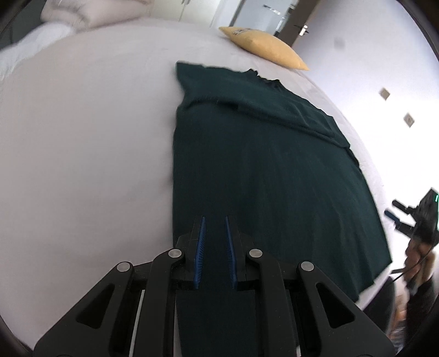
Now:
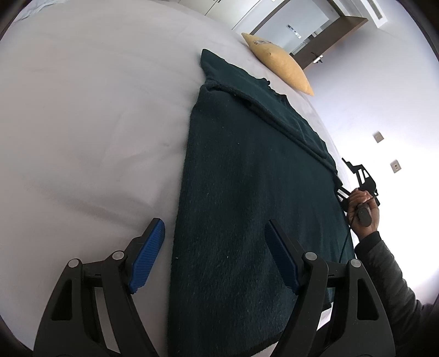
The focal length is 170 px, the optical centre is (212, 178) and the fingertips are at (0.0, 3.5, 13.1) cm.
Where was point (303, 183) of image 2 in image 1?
[313, 174]
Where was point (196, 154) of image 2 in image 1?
[183, 184]
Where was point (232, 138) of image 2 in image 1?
[221, 154]
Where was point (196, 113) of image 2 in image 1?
[177, 141]
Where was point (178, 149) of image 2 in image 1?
[164, 185]
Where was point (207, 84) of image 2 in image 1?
[183, 103]
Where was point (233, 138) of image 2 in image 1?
[223, 154]
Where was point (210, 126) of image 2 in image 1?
[195, 149]
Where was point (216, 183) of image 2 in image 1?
[208, 210]
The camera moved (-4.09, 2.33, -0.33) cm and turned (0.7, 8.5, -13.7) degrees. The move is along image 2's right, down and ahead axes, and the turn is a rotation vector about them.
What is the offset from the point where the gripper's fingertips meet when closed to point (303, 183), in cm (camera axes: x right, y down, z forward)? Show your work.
Same point in image 1: (313, 174)
Lens distortion: large, but it mostly cancels out here
With the camera's turn undone = (313, 174) rotated by (-0.7, -8.5, 13.7) degrees = (280, 196)
Disparity in x = 280 - 303 = -23 px
Pixels from centre = 280 - 212 = 68 px
Depth = (focal length * move right - pixels from centre * move ahead) / disparity = (170 * (-4.09) - 68 * (-0.33)) / (-23) = (-695.3 - (-22.44)) / (-23) = -672.86 / (-23) = 29.3 cm
Right of the camera ≈ 17.5 cm
Down from the camera ≈ 0.9 cm
Offset = (right, down, depth) - fingertips = (17.5, 0.9, 29.3) - (0.0, 3.5, 13.1) = (17.5, -2.6, 16.2) cm
If I closed now, would that point be between the fingertips? no
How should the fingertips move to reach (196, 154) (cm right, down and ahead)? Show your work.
Same point in image 1: (183, 184)
Lens distortion: small
With the camera's turn undone = (183, 184) rotated by (-0.7, -8.5, 13.7) degrees = (156, 176)
Disparity in x = 156 - 196 = -40 px
Pixels from centre = 156 - 212 = -56 px
Depth = (focal length * move right - pixels from centre * move ahead) / disparity = (170 * (-4.09) - (-56) * (-0.33)) / (-40) = (-695.3 - 18.48) / (-40) = -713.78 / (-40) = 17.8 cm
Right of the camera = (x - centre x) * depth / focal length = (196 - 212) * 17.8 / 170 = -1.7 cm
Down from the camera = (y - centre y) * depth / focal length = (154 - 178) * 17.8 / 170 = -2.5 cm
Offset = (right, down, depth) - fingertips = (-1.7, -2.5, 17.8) - (0.0, 3.5, 13.1) = (-1.7, -6.0, 4.7) cm
If I closed now, would that point be between the fingertips? no
